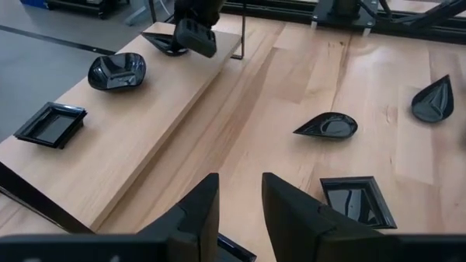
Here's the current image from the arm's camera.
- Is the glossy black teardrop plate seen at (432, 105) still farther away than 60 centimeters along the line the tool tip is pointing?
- no
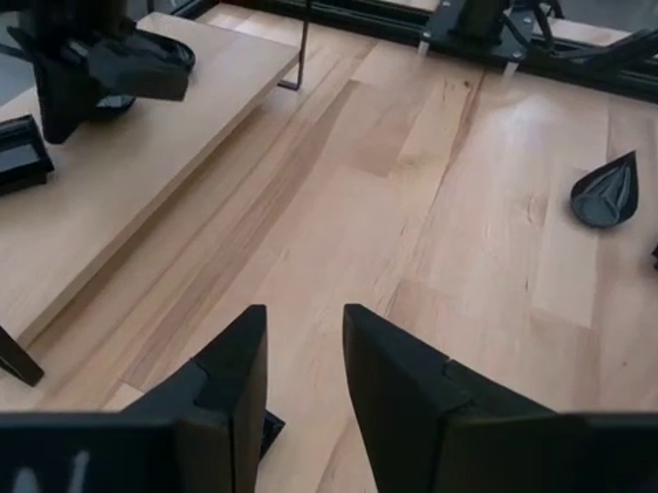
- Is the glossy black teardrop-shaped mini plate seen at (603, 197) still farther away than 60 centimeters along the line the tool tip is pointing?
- no
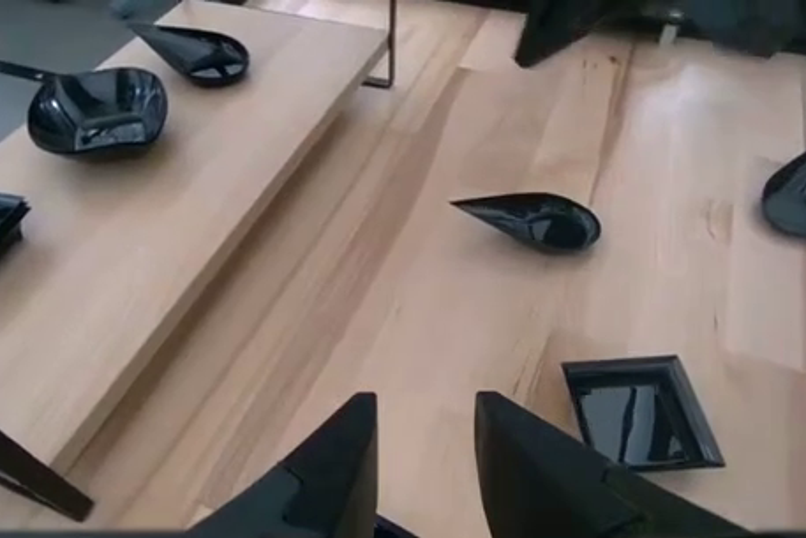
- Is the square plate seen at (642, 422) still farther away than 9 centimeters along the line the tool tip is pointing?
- yes
